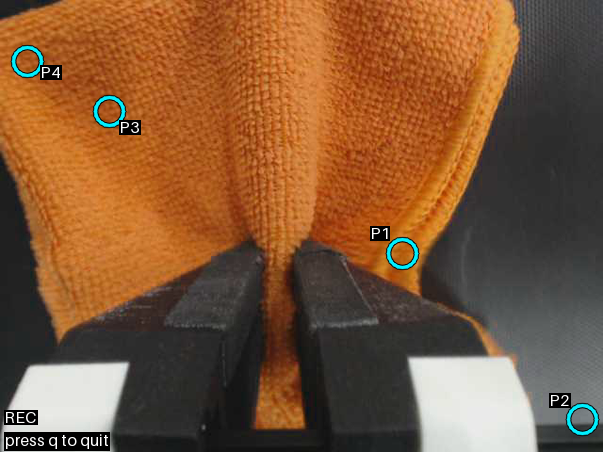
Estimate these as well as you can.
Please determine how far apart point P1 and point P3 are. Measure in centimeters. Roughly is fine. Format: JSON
{"answer_cm": 9}
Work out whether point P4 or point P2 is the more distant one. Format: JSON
{"answer": "point P2"}
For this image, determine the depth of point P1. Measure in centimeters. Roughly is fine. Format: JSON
{"answer_cm": 16}
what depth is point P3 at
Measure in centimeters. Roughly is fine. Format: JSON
{"answer_cm": 15}
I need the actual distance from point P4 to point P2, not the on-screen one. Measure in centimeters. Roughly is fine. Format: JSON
{"answer_cm": 18}
